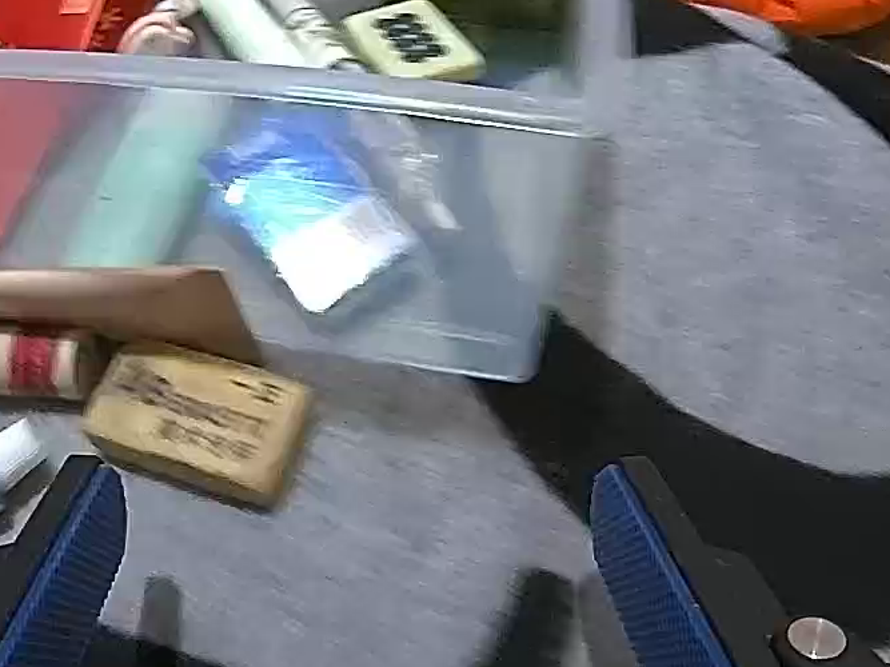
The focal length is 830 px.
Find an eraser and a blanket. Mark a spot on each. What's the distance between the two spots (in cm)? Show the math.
Eraser: pixel (194, 422), depth ≈ 14.9 cm
Blanket: pixel (770, 316), depth ≈ 16.6 cm
Offset across the image ≈ 12.3 cm
Depth offset = 16.6 − 14.9 = 1.7 cm
Straight-line distance = √(offset across the image² + depth offset²) = √(12.3² + 1.7²) = 12.4 cm
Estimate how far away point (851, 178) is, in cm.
17.4
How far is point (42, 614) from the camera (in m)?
0.083
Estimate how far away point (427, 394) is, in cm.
16.1
